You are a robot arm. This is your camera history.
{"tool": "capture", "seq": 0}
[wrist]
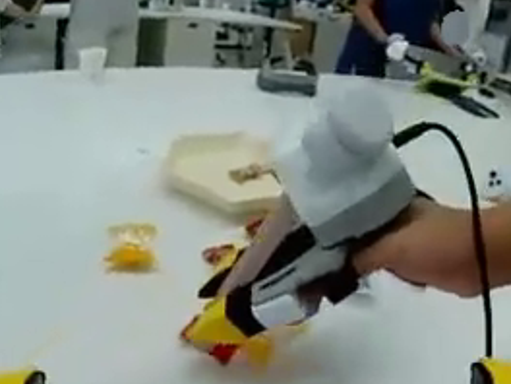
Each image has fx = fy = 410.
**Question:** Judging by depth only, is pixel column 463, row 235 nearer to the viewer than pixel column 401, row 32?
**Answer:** yes

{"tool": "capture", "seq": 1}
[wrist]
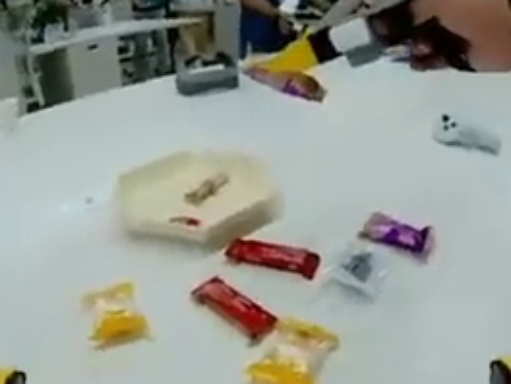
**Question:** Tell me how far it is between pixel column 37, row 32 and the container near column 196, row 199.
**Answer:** 117.1 in

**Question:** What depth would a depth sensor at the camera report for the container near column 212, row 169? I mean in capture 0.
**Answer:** 23.4 in

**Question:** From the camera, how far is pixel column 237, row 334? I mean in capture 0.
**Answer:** 10.4 in

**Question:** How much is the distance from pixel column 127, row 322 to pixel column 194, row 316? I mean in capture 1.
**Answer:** 2.4 in

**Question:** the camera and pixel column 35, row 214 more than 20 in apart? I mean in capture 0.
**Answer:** no

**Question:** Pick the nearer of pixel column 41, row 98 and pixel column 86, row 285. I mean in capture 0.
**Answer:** pixel column 86, row 285

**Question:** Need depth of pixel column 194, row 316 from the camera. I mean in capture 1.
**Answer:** 14.0 in

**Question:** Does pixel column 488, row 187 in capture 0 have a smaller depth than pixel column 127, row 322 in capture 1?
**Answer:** no

